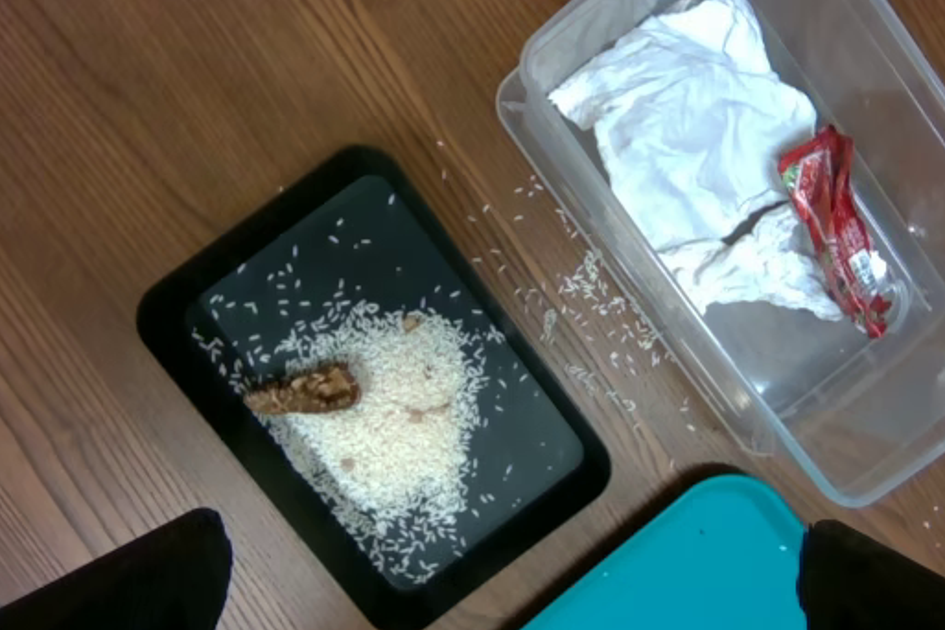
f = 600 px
The red wrapper sits toward which compass direction, east or west, if this photo was taken with the camera level and looking north?
[a] east
[b] west
Answer: a
Should a centred tool travel towards or away from the right side of the frame to grab the red wrapper?
[a] away from
[b] towards
Answer: b
